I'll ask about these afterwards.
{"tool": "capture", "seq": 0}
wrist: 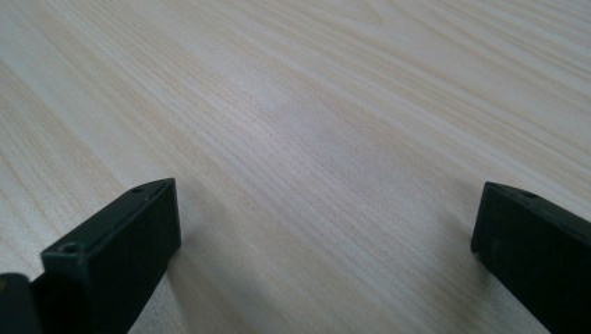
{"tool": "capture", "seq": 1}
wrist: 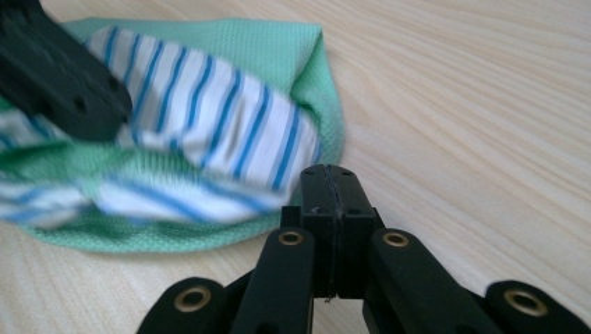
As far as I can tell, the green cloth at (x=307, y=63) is 16.8 cm from the camera.
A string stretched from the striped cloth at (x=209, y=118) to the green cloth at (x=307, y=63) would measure 6.9 cm.
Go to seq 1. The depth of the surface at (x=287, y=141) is 11.2 cm.
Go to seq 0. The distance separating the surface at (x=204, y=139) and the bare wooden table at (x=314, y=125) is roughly 4.2 cm.
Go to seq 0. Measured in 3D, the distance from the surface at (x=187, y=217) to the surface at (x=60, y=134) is 6.3 cm.
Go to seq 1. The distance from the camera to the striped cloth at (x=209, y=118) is 12.9 cm.
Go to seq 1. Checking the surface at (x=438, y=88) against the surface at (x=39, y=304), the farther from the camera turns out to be the surface at (x=438, y=88).
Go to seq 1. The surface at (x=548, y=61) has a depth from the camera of 17.0 cm.
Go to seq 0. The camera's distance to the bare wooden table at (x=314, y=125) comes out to 11.8 cm.
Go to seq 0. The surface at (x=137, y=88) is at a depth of 12.5 cm.
